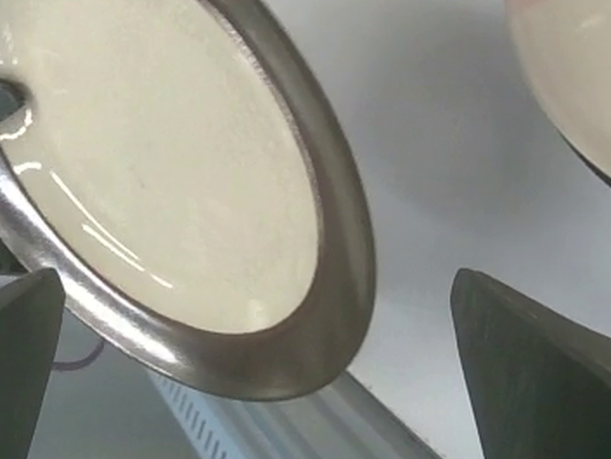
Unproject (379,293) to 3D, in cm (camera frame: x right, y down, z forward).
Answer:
(4.0, 3.5, 37.5)

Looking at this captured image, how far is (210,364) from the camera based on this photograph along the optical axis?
270 mm

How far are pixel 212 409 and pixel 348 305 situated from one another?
0.33 metres

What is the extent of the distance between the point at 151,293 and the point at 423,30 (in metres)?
0.20

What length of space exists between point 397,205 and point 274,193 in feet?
0.56

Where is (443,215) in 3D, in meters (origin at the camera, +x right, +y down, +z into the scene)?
(0.069, -0.007, 0.343)

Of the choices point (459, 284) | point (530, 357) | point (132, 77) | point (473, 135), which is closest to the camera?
point (530, 357)

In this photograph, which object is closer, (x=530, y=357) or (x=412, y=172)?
(x=530, y=357)

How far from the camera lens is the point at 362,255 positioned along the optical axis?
7.46 inches

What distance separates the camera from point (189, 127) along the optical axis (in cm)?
22.5

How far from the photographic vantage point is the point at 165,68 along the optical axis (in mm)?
218

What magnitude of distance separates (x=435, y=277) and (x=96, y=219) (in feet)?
0.55

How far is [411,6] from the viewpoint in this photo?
1.217 feet

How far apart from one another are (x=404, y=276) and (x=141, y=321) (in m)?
0.14

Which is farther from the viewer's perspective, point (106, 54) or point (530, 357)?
point (106, 54)

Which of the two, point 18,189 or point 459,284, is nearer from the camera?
point 459,284

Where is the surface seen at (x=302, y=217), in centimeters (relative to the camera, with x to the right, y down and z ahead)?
(-0.1, -0.4, 20.3)

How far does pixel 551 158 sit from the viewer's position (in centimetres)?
29.8

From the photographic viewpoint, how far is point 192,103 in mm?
216

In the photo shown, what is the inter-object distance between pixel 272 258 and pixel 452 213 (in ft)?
0.47

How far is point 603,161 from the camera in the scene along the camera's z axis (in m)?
0.21

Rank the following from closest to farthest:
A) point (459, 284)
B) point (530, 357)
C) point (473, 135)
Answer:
point (530, 357)
point (459, 284)
point (473, 135)

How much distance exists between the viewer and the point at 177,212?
0.830ft
